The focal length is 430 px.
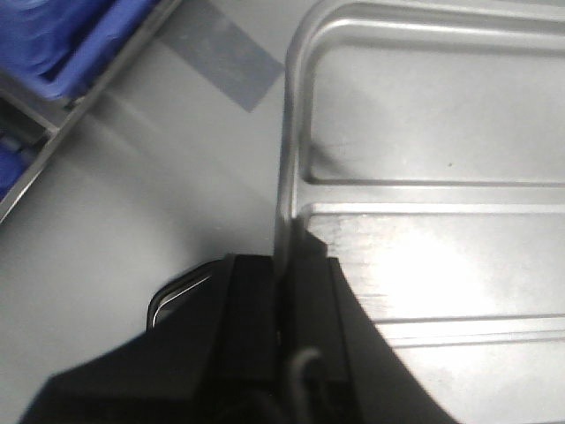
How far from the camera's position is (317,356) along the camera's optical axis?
0.076 metres

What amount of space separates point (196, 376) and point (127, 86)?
1.013 metres

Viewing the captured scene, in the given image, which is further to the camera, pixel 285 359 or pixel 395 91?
pixel 395 91

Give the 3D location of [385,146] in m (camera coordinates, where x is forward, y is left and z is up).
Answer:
(0.154, -0.040, 0.016)

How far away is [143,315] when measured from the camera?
101.3 centimetres

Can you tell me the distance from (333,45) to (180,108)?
0.877 m

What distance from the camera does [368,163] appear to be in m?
0.153

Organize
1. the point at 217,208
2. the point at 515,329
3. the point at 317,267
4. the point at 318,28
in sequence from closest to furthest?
the point at 317,267, the point at 318,28, the point at 515,329, the point at 217,208

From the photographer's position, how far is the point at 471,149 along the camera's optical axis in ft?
0.531

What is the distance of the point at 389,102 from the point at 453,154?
3.2 cm

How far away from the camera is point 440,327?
0.172 meters

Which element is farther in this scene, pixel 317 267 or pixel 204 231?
pixel 204 231

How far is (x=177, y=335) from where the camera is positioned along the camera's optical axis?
78 mm

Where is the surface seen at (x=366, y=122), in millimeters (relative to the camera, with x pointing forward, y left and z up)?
(150, -33, 24)

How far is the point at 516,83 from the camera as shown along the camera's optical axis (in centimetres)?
16.0

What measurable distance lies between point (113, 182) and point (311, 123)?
86.1 centimetres

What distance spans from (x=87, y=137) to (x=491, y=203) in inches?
37.01

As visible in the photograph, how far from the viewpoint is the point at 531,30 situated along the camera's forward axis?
15.2 cm

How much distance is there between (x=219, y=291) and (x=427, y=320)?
0.106 metres

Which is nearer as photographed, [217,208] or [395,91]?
[395,91]

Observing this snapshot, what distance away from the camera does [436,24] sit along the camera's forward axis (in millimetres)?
144

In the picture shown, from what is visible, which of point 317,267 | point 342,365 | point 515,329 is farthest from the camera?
point 515,329

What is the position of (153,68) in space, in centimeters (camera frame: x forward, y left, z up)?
(97.5, 26.5, 27.6)
